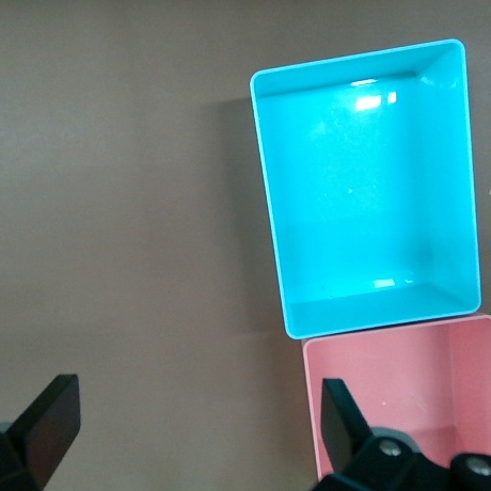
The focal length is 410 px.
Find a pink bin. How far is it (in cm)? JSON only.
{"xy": [422, 379], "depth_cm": 60.7}
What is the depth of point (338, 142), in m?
0.57
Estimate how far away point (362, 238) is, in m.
0.58
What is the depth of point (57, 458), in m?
0.13
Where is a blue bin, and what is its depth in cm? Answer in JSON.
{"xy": [364, 133], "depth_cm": 56.4}
